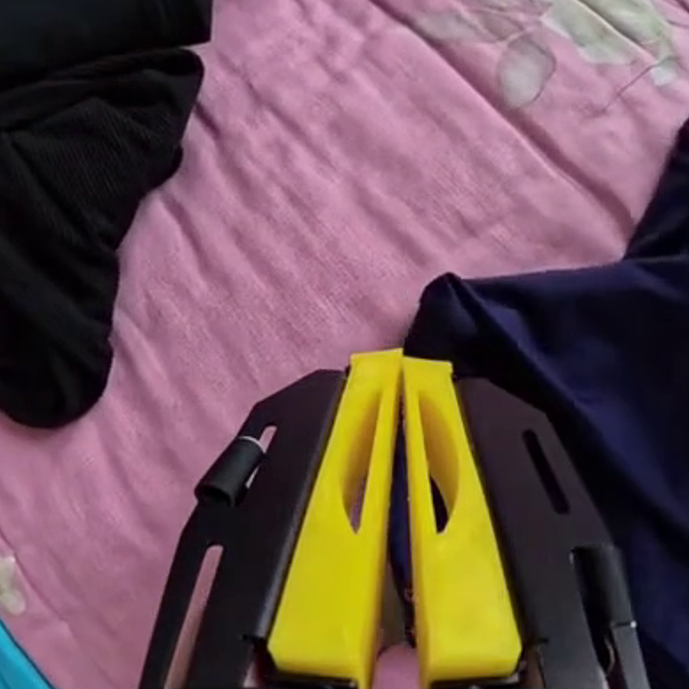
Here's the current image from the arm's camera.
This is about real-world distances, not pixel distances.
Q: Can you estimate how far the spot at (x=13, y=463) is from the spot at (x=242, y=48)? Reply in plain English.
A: Measured in 3D, the distance from the spot at (x=242, y=48) to the spot at (x=13, y=463) is 9.8 inches.
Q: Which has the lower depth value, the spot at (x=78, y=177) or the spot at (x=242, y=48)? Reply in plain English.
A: Checking the spot at (x=78, y=177) against the spot at (x=242, y=48), the one with less depth is the spot at (x=78, y=177).
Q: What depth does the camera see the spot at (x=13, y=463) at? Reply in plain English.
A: The depth of the spot at (x=13, y=463) is 8.8 inches.
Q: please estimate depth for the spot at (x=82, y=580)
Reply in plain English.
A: In this image, the depth of the spot at (x=82, y=580) is roughly 8.3 inches.
